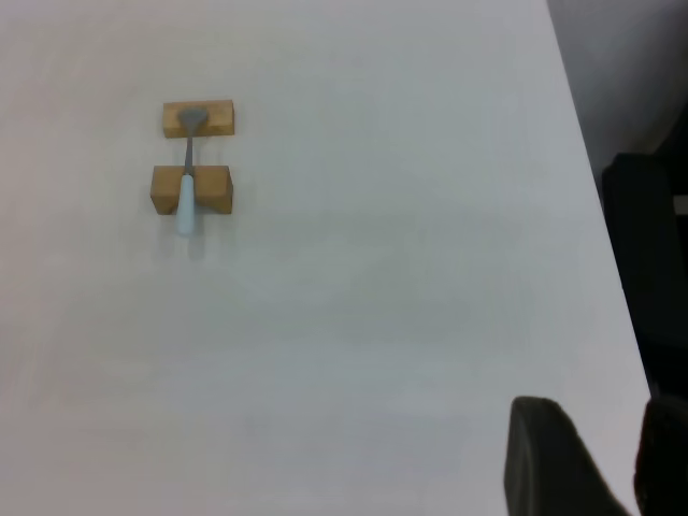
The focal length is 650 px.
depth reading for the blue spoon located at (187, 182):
20 inches
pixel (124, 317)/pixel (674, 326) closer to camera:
Pixel (124, 317)
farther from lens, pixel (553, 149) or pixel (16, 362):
Pixel (553, 149)
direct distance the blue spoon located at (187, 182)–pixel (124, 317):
5 inches
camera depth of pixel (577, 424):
18 inches
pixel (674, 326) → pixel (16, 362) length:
23 inches
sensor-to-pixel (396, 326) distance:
20 inches
